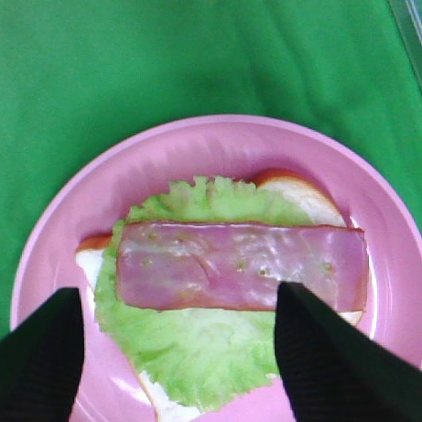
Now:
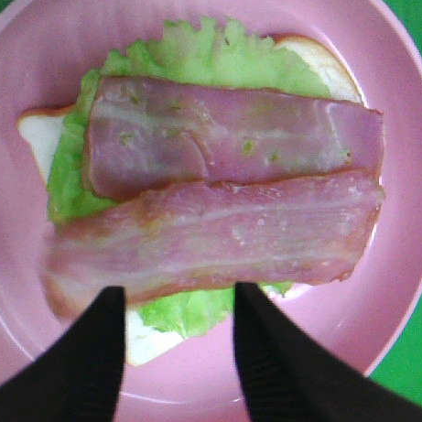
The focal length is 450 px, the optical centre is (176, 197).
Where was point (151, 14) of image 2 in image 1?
[168, 168]
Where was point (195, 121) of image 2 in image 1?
[197, 248]
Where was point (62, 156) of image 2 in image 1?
[103, 278]
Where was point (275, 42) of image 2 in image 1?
[258, 185]
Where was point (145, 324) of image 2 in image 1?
[170, 399]
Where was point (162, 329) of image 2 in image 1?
[184, 404]
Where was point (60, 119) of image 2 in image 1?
[101, 252]
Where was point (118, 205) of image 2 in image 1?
[143, 310]
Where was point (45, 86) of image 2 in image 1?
[95, 224]
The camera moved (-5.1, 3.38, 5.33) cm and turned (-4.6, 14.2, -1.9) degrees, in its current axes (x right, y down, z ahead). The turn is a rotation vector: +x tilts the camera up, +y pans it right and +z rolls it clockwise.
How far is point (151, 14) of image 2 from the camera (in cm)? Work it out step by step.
Match in image 1: (168, 168)
Lens distortion: small
With the camera's turn undone = (168, 168) rotated by (4.6, -14.2, 1.9) degrees = (55, 127)
Disparity in y = 127 - 14 = 113 px
Pixels from centre = 127 - 197 = -70 px
Depth = (focal length * move down - pixels from centre * move ahead) / disparity = (450 * 3.38 - (-70) * 5.33) / 113 = (1521 - (-373.1)) / 113 = 1894.1 / 113 = 16.8 cm
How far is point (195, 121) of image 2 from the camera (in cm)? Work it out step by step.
Match in image 1: (197, 248)
Lens distortion: small
With the camera's turn undone = (197, 248) rotated by (4.6, -14.2, 1.9) degrees = (83, 211)
Disparity in x = 83 - 195 = -112 px
Pixels from centre = 83 - 176 = -93 px
Depth = (focal length * move right - pixels from centre * move ahead) / disparity = (450 * (-5.1) - (-93) * 5.33) / (-112) = (-2295 - (-495.69)) / (-112) = -1799.31 / (-112) = 16.1 cm
